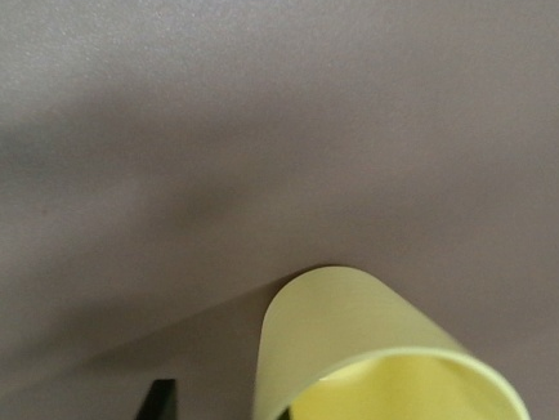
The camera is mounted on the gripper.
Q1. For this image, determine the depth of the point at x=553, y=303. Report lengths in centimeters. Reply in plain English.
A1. Somewhere near 24 cm.

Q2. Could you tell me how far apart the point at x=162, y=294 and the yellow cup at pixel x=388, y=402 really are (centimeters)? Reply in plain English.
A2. Straight line: 10 cm.

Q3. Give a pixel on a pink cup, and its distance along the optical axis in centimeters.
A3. I don't see the pink cup anywhere in the frame.

